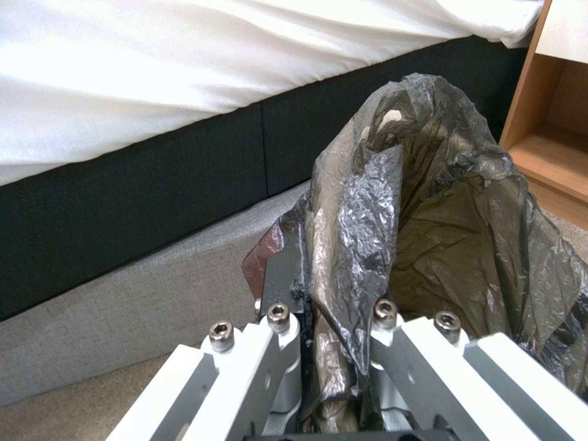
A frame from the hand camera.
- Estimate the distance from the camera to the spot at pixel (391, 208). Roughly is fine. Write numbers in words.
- Twelve centimetres.
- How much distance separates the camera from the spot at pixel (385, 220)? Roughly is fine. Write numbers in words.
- Twelve centimetres.
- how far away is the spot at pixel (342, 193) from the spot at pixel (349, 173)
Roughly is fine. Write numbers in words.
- One centimetre.
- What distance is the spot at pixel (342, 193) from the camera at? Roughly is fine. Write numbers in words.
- Thirteen centimetres.
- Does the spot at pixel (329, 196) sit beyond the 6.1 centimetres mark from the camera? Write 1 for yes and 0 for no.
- 1
